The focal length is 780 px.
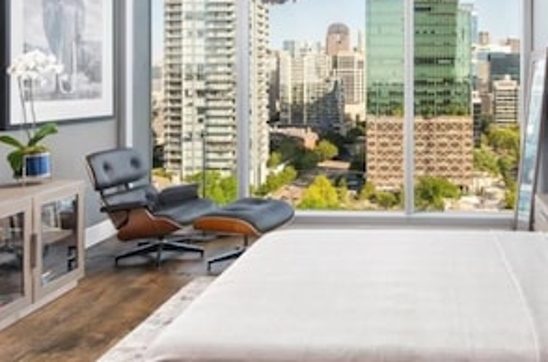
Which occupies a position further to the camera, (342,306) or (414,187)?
(414,187)

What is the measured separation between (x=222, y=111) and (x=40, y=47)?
169 centimetres

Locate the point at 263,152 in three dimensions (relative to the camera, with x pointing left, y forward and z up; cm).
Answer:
(7, 667, 24)

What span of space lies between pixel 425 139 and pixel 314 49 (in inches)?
46.7

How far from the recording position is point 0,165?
5143mm

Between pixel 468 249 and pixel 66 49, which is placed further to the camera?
pixel 66 49

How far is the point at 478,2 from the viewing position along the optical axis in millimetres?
6173

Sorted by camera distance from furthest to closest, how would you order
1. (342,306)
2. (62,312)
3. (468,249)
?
(62,312) > (468,249) > (342,306)

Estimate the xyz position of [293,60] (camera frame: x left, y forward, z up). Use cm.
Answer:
(-18, 661, 99)

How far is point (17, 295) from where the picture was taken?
4.41m

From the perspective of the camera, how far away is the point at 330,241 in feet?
10.9

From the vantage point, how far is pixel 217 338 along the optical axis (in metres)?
2.05

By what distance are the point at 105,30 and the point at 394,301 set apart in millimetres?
4627

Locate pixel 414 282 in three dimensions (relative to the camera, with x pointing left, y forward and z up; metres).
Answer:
(-0.47, 2.58, -0.34)

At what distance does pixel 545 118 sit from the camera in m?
5.08

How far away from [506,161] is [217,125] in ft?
7.93

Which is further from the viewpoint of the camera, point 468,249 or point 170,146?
point 170,146

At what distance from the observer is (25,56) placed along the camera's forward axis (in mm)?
5012

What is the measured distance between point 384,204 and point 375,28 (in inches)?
56.5

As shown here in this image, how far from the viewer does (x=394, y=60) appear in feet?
20.9

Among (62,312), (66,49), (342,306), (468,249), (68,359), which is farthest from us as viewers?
(66,49)

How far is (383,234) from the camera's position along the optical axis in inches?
139

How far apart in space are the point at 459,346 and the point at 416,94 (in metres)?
4.63
